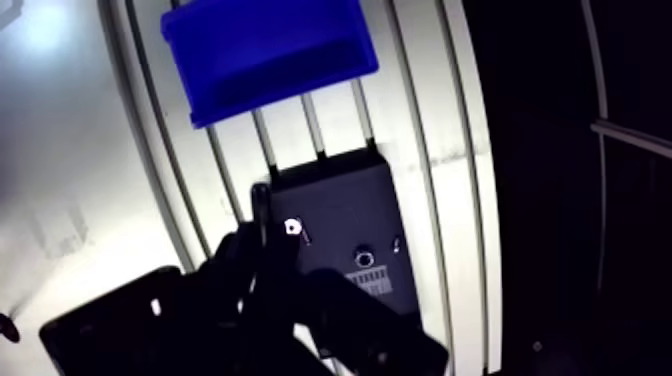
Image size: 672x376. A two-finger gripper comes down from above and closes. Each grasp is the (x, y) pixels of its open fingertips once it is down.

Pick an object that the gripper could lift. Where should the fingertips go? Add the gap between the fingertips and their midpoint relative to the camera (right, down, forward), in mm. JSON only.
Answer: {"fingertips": [[346, 259], [405, 197]], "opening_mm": 90, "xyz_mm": [45, 32, 395]}

